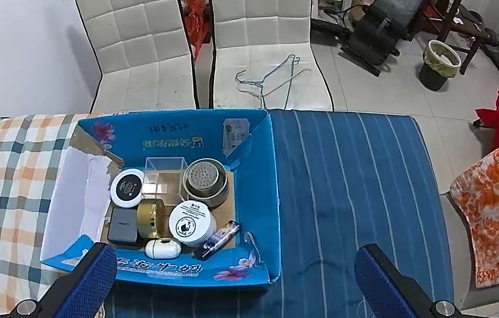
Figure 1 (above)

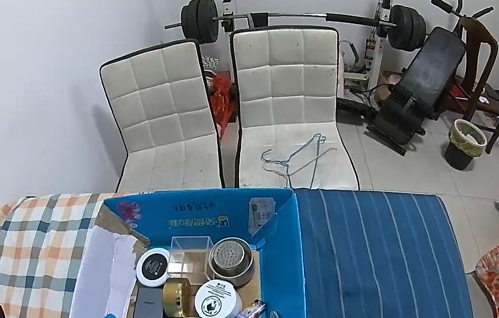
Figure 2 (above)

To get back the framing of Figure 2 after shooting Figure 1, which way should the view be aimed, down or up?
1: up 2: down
1: up
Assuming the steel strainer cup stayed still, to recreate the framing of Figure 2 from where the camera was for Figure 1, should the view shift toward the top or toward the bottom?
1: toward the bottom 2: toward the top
2: toward the top
